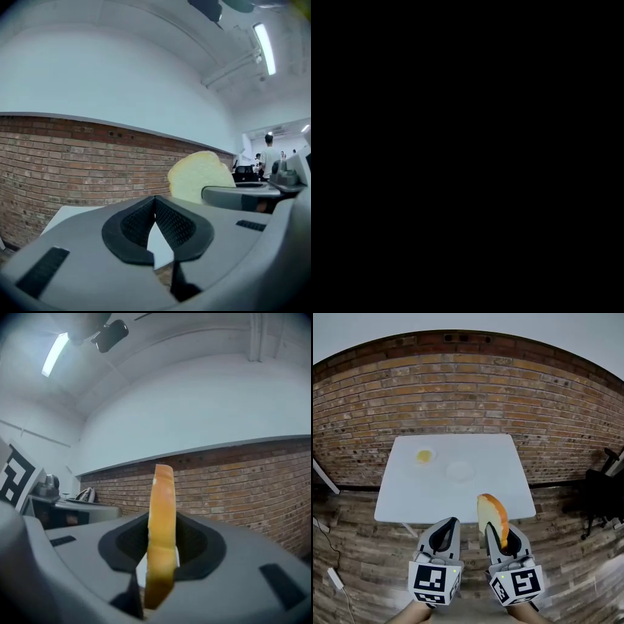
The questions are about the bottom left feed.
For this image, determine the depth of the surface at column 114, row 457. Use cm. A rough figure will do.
108 cm
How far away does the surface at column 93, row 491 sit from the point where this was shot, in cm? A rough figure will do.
130 cm
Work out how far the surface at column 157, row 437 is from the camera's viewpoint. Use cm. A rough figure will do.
84 cm
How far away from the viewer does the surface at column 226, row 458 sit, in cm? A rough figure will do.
64 cm
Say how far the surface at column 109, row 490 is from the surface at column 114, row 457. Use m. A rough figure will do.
0.50 m
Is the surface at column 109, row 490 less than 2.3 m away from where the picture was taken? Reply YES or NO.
YES
